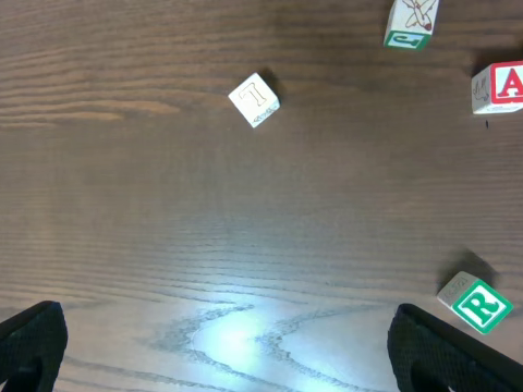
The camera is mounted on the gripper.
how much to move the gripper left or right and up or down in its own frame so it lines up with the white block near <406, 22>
Right by 13.8 centimeters / up by 7.4 centimeters
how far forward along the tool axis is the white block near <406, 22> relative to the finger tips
Around 22.4 centimeters
